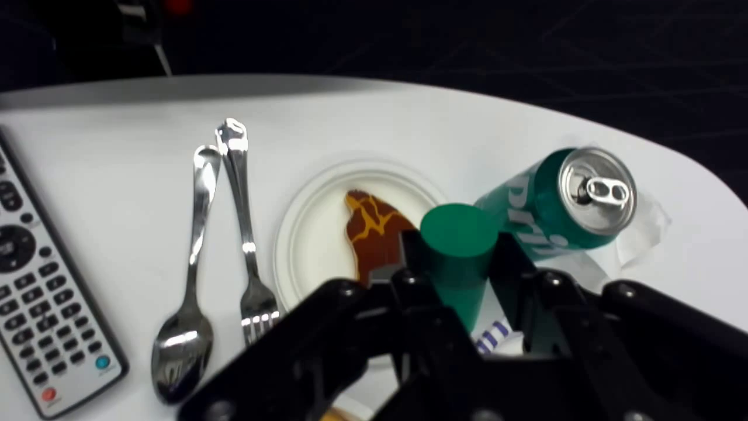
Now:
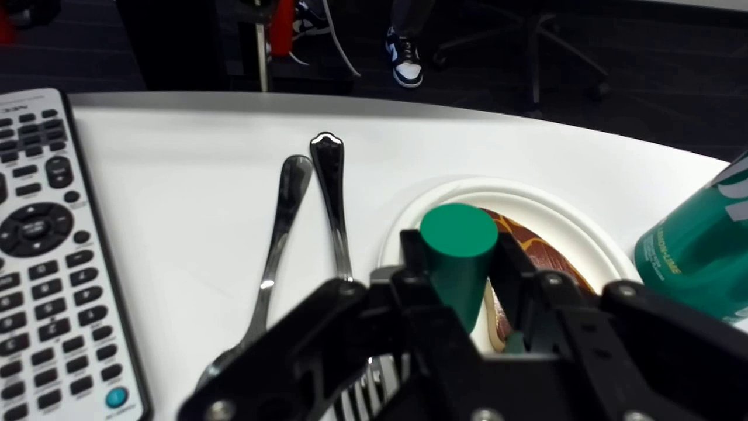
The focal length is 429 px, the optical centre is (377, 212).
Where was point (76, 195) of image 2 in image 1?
[30, 216]
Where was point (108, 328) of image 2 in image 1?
[85, 318]
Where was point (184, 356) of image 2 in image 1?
[141, 322]
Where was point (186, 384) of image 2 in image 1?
[146, 343]
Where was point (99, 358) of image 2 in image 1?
[84, 338]
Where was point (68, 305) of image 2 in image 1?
[52, 305]
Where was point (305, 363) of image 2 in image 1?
on the gripper
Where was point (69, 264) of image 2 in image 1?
[42, 274]
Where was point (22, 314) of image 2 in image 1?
[21, 315]
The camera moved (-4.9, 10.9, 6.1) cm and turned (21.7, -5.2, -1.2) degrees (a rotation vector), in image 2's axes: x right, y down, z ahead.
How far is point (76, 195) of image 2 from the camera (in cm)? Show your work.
Match in image 1: (30, 216)
Lens distortion: small
Corrected for the turn = (30, 216) rotated by (-21.7, 5.2, 1.2) degrees = (66, 374)
Disparity in y = 374 - 195 = 179 px
Pixels from centre = 374 - 212 = 162 px
Depth = (focal length * move down - pixels from centre * move ahead) / disparity = (429 * 10.9 - 162 * 6.1) / 179 = (4676.1 - 988.2) / 179 = 3687.9 / 179 = 20.6 cm
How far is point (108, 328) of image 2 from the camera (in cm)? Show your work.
Match in image 1: (85, 318)
Lens distortion: small
Corrected for the turn = (85, 318) rotated by (-21.7, 5.2, 1.2) degrees = (89, 498)
Disparity in y = 498 - 328 = 170 px
Pixels from centre = 498 - 212 = 286 px
Depth = (focal length * move down - pixels from centre * move ahead) / disparity = (429 * 10.9 - 286 * 6.1) / 170 = (4676.1 - 1744.6) / 170 = 2931.5 / 170 = 17.2 cm
